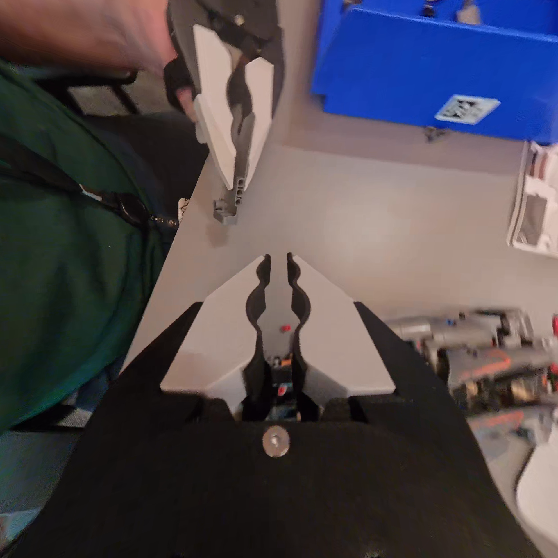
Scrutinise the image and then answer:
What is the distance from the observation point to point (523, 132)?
9.71 inches

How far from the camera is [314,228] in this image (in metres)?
0.249

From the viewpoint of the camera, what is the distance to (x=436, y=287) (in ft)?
0.804

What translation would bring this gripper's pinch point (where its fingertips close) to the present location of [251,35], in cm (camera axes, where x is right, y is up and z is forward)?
(-2.1, 16.9, 2.5)

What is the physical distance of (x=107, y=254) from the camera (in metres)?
0.228

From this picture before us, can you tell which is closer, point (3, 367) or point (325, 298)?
point (325, 298)

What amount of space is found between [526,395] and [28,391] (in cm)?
41.1

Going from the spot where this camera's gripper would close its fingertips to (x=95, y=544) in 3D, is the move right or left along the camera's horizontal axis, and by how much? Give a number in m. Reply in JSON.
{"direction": "left", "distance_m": 0.030}

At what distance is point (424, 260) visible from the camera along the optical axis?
0.248 metres

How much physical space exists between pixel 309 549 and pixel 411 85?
29.6 centimetres

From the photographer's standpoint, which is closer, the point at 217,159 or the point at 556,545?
the point at 217,159

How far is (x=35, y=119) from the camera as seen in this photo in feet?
0.656

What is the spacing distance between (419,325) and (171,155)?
36.9 cm

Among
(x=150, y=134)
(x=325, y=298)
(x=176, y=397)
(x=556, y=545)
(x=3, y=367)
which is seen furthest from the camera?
(x=150, y=134)

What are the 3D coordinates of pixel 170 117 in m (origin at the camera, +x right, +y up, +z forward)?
(-0.168, 0.250, 0.363)

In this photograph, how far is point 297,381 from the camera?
7.8cm

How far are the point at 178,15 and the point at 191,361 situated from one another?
0.699 feet

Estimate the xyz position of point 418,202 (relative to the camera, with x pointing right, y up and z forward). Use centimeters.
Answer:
(15.1, 8.2, 25.3)

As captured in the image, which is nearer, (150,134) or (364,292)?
(364,292)

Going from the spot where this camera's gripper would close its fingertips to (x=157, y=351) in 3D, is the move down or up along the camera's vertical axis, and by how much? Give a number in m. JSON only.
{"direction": "down", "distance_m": 0.037}

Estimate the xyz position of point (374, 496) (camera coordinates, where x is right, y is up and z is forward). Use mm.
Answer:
(17, -39, 42)

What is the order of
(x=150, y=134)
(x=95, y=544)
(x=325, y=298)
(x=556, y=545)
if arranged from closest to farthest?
1. (x=95, y=544)
2. (x=325, y=298)
3. (x=556, y=545)
4. (x=150, y=134)

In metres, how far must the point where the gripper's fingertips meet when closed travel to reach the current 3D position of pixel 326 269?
0.105

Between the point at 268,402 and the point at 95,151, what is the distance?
303 mm

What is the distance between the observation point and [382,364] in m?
0.070

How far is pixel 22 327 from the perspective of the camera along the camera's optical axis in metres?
0.176

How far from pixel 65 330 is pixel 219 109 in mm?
226
